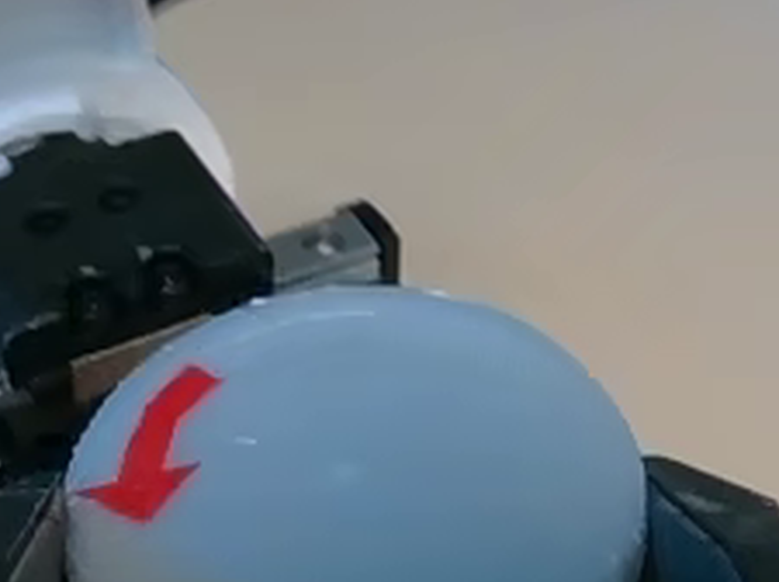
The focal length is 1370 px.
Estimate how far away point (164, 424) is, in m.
0.12
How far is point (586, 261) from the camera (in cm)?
46.3
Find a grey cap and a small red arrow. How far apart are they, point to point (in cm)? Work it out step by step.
Grey cap: pixel (361, 504), depth ≈ 11.4 cm
Small red arrow: pixel (143, 483), depth ≈ 11.9 cm
Difference in the image plane ≈ 1.9 cm
Depth difference = 11.9 - 11.4 = 0.5 cm
Total distance = sqrt(difference in the image plane^2 + depth difference^2) = sqrt(1.9^2 + 0.5^2) = 2.0 cm
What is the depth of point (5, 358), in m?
0.18
